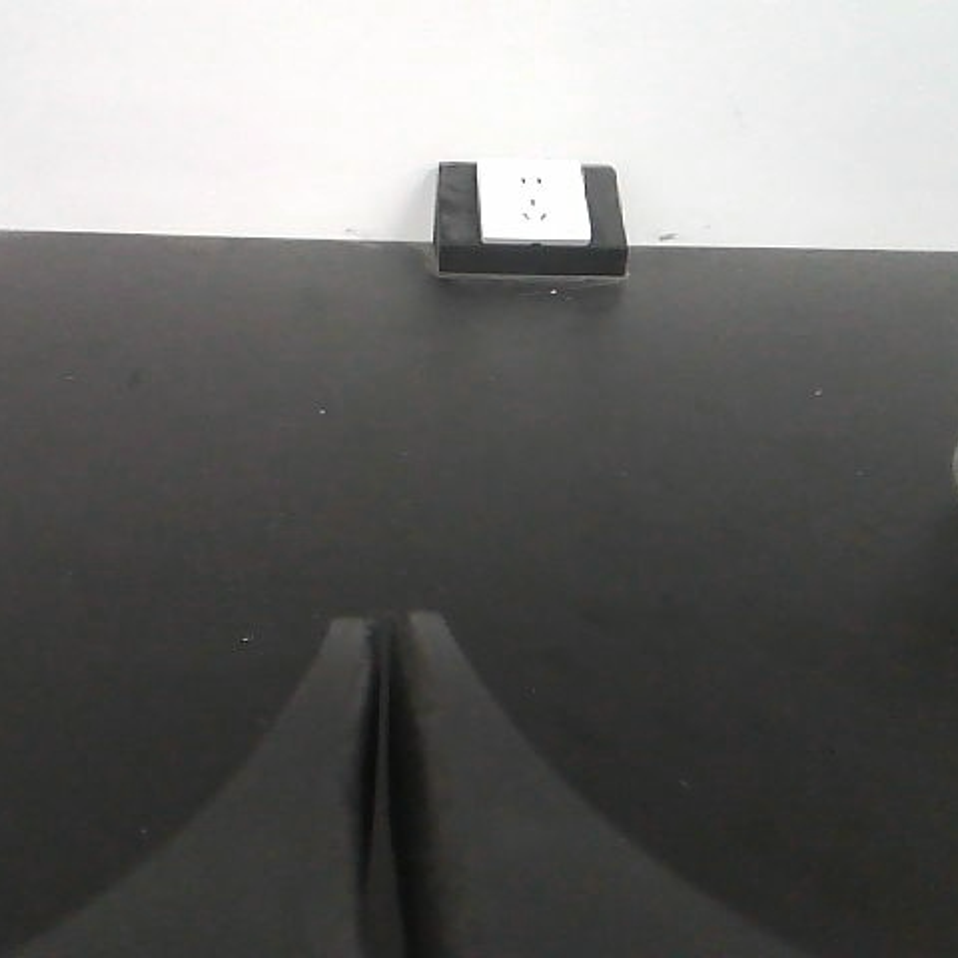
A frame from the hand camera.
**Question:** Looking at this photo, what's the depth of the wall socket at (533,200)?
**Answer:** Around 30.8 inches.

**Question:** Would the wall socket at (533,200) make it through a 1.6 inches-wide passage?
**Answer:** No.

